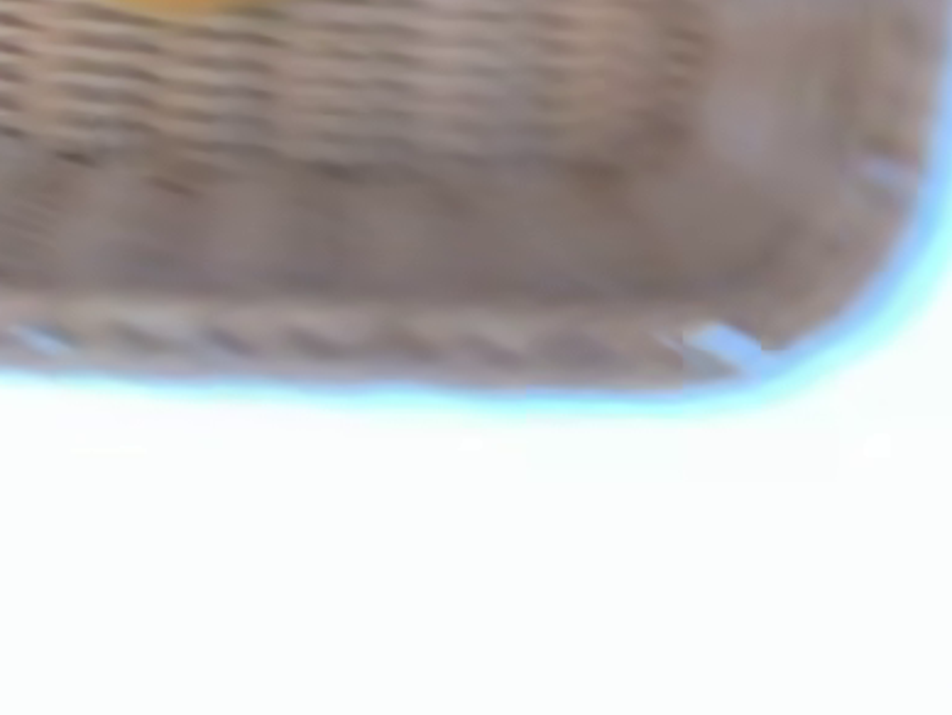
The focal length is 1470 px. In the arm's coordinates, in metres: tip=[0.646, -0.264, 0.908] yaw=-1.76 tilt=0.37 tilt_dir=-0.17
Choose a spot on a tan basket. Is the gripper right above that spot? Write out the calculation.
Tan basket: pixel (591, 128)
Where the gripper would land: (392, 371)
Offset right in the picture ≈ 0.039 m
Offset up in the picture ≈ 0.049 m
Picture right, in the arm's axes = (cos(yaw), sin(yaw)) = (cos(-1.76), sin(-1.76)) = (-0.188, -0.982)
Picture up, in the arm's axes = (-sin(yaw), cos(yaw)) = (0.982, -0.188)
Move = offset right × picture right + offset up × picture up = 0.039 × (-0.188, -0.982) + 0.049 × (0.982, -0.188) = (0.041, -0.048) m
Goal = tip + move = (0.646, -0.264) + (0.041, -0.048) = (0.687, -0.312) m
Distance to move = √(0.041² + (-0.048)²) = 0.063 m
Lined up (within 0.02 m)? 0.063 ≥ 0.02, so no
